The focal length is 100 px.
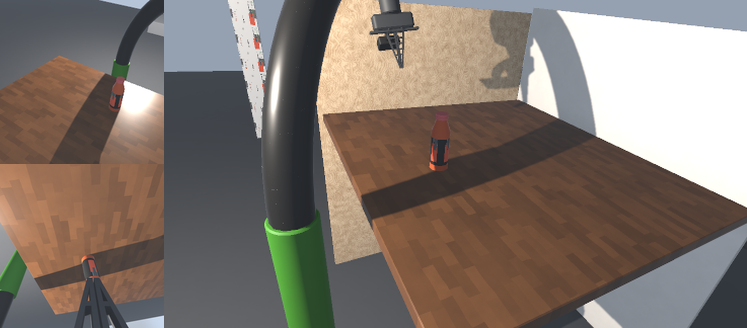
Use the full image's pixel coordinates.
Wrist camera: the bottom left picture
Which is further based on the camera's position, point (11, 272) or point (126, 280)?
point (126, 280)

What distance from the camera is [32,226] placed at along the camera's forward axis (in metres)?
0.262

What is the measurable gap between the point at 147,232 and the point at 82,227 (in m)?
0.218

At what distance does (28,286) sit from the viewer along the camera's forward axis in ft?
5.344

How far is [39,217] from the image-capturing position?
0.250 metres

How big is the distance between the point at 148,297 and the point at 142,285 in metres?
0.215

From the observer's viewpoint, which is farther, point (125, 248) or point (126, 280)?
point (126, 280)

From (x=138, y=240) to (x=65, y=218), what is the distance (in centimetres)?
25.6

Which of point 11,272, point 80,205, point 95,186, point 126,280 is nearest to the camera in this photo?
point 95,186

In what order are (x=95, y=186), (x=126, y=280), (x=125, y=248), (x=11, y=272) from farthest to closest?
(x=126, y=280) > (x=11, y=272) > (x=125, y=248) > (x=95, y=186)

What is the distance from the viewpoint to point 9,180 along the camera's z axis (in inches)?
7.79

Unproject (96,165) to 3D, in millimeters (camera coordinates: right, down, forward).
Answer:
(29, -162, 201)

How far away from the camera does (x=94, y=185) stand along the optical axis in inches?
8.79

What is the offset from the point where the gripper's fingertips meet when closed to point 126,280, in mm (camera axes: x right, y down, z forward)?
(207, 141, 415)

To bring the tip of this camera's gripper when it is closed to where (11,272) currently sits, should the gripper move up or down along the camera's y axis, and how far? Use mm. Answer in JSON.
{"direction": "down", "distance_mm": 90}

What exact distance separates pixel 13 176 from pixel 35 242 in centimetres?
16.0

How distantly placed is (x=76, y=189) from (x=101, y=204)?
0.225 ft

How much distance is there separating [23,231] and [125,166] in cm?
28.2

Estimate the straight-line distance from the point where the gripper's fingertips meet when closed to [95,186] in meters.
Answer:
0.218

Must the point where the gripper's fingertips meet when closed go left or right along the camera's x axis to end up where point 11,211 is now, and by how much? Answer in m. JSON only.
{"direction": "left", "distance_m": 0.171}

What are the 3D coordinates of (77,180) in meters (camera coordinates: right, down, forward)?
(-0.010, -0.139, 0.213)

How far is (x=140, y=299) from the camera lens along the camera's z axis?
2.187 ft

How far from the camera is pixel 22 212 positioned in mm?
237

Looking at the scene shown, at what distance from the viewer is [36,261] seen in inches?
13.25

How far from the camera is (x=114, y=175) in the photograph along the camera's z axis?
217 mm

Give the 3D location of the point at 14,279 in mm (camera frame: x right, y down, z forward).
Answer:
(-287, 142, 429)

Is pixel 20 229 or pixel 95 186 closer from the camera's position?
pixel 95 186
